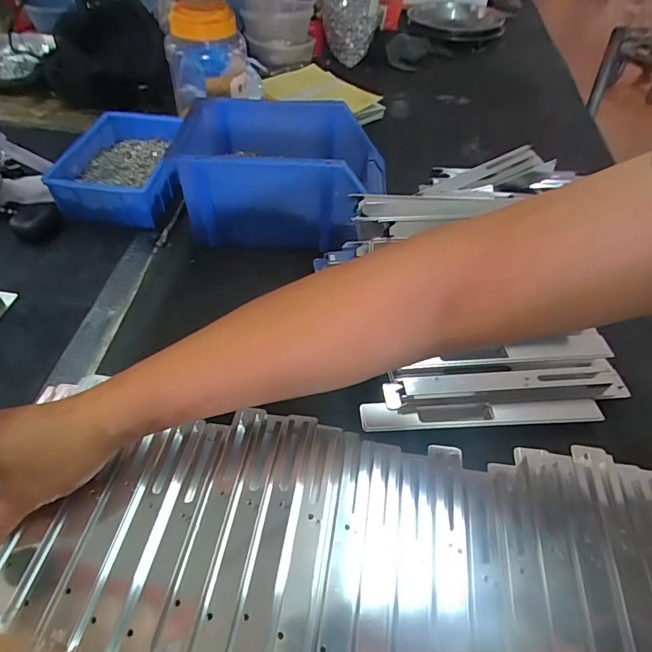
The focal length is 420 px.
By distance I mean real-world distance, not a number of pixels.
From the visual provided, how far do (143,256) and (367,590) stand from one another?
1.440 feet

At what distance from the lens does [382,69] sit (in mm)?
932

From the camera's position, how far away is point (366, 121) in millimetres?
775

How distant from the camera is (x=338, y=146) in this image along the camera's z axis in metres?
0.581

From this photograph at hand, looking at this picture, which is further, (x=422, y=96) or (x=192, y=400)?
(x=422, y=96)

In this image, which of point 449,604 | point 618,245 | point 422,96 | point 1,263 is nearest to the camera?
point 618,245

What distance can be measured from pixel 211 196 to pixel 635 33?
0.994m

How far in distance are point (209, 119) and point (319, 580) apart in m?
0.522

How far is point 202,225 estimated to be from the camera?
0.511 metres

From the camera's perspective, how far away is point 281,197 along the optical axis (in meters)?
0.487

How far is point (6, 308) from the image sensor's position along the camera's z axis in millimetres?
442

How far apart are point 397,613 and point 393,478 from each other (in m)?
0.096

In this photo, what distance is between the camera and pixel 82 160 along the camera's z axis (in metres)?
0.594

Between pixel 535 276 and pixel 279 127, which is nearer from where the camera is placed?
pixel 535 276

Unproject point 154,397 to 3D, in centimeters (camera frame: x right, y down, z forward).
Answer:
(-11.9, 5.0, 27.9)

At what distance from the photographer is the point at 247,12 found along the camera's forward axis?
78.8 centimetres

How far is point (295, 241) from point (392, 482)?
312mm

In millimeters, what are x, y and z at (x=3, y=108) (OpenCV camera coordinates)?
(-556, -366, 744)

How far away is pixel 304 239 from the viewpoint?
52.5 centimetres

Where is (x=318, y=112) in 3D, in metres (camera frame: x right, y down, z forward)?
(-0.013, -0.258, 0.561)

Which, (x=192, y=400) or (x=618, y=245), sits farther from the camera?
(x=192, y=400)

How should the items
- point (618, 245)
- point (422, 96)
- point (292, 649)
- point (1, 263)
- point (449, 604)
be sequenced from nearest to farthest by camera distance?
point (618, 245) < point (292, 649) < point (449, 604) < point (1, 263) < point (422, 96)

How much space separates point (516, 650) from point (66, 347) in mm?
460
